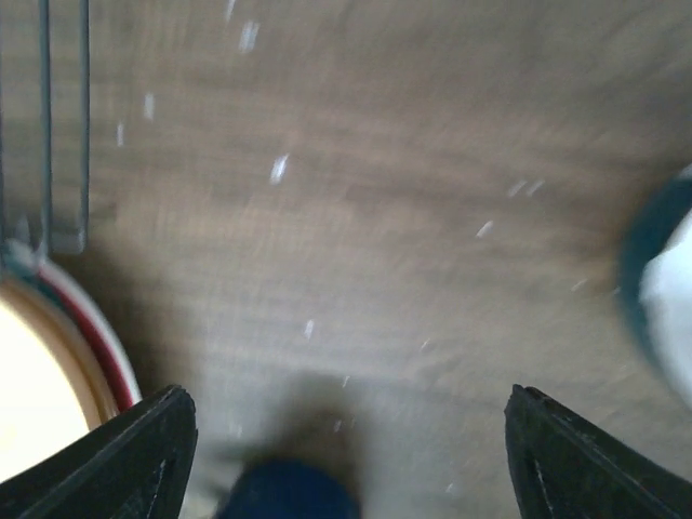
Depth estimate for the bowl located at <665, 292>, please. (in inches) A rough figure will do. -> 8 in.
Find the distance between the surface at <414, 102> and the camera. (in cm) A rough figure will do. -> 21 cm.
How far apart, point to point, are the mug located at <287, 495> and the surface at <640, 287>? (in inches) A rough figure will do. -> 8 in.
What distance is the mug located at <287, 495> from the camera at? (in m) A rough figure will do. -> 0.22 m.
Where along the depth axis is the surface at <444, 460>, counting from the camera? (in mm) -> 233 mm.
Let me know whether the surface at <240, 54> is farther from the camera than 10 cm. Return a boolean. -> True
